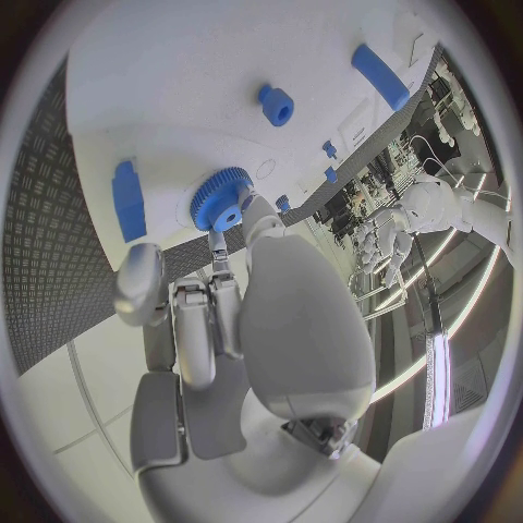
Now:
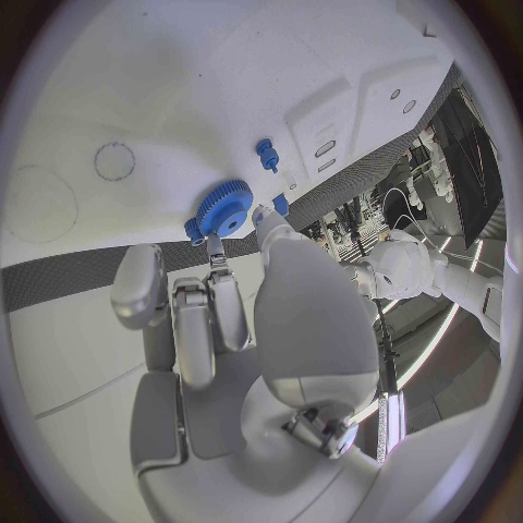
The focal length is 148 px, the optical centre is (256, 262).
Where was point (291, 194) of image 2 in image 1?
[336, 164]
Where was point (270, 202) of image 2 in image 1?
[323, 173]
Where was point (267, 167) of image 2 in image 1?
[330, 156]
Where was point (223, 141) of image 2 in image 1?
[309, 147]
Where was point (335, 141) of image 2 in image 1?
[364, 128]
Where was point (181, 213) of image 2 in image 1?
[276, 193]
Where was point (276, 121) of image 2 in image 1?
[333, 130]
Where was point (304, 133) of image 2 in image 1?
[347, 131]
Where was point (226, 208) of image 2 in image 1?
moved
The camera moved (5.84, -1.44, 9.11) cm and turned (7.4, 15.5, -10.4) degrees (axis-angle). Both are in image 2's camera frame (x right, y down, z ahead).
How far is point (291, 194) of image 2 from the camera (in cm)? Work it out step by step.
In image 1: (336, 164)
Lens distortion: too large to triangulate
Estimated depth: about 22.7 cm
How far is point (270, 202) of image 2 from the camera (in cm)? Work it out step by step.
In image 1: (323, 173)
Lens distortion: too large to triangulate
Estimated depth: about 21.8 cm
